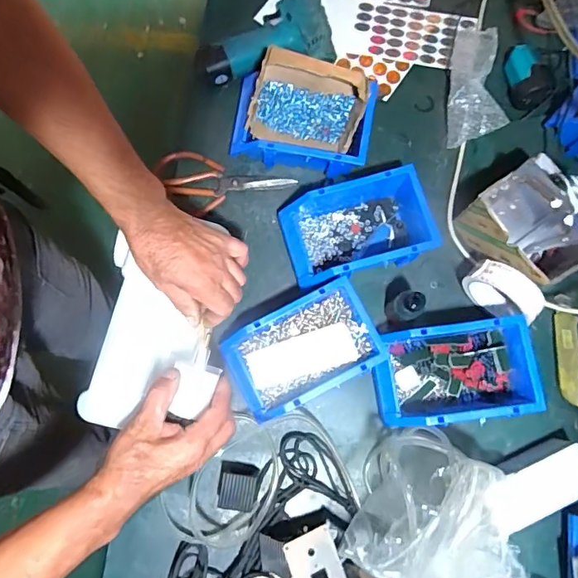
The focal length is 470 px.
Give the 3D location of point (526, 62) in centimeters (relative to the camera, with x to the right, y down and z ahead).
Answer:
(34.5, -33.1, 70.1)

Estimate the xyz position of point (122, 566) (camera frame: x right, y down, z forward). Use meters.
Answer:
(-0.208, 0.344, 0.581)

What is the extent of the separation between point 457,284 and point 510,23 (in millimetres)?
447

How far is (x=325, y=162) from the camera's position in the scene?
645 mm

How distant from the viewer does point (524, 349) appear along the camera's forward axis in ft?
1.88

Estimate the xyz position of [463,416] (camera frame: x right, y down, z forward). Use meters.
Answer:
(0.200, 0.147, 0.550)

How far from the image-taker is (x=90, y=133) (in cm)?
39.2

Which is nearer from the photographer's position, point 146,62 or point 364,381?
point 364,381

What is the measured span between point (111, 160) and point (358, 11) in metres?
0.54

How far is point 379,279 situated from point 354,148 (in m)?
0.18

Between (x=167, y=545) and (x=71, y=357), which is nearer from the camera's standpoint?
(x=167, y=545)

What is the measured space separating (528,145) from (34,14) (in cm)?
63.0

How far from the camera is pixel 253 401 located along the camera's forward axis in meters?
0.59

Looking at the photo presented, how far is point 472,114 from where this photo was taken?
682 millimetres

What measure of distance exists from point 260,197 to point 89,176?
0.30 metres

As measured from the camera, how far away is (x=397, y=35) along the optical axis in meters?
0.74

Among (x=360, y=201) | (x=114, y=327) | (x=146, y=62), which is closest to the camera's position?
(x=114, y=327)

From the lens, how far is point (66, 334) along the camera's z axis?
0.81m

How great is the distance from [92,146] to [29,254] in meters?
0.26

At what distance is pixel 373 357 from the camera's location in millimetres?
566

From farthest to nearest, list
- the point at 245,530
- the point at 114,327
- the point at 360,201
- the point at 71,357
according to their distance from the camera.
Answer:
the point at 71,357
the point at 360,201
the point at 245,530
the point at 114,327

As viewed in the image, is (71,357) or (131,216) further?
(71,357)

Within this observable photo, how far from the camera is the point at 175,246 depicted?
0.47 meters
